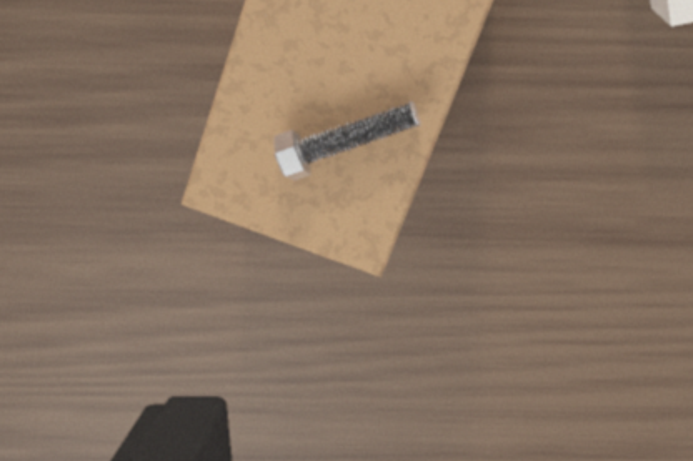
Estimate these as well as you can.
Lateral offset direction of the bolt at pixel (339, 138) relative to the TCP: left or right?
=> left
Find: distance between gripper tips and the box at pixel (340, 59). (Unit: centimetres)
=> 10.2 centimetres
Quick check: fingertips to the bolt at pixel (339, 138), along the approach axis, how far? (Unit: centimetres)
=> 7.6 centimetres
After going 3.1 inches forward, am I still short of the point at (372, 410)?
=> yes
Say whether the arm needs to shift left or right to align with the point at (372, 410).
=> left
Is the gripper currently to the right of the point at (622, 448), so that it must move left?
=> no
